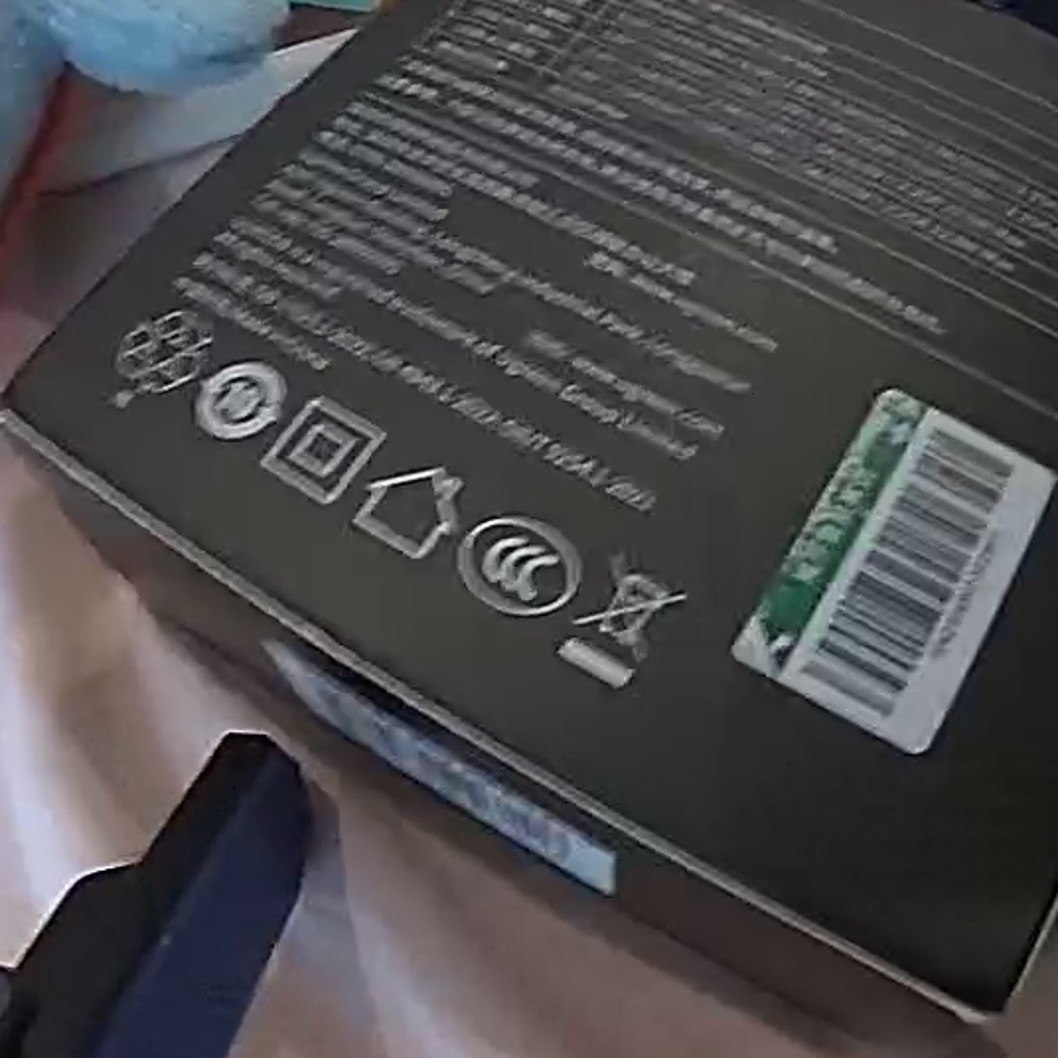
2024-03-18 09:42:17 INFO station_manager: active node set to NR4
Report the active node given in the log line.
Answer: The active node is NR4.
Does a 3 centimeters opening suffice to grasp the barcode sticker at [901, 571] across its width?
Answer: yes
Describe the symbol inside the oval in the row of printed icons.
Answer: It shows three nested C-shaped curves inside an oval outline.
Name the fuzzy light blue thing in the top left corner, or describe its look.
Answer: Something soft and fluffy, possibly a plush toy
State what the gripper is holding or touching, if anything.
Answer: Nothing that can be seen
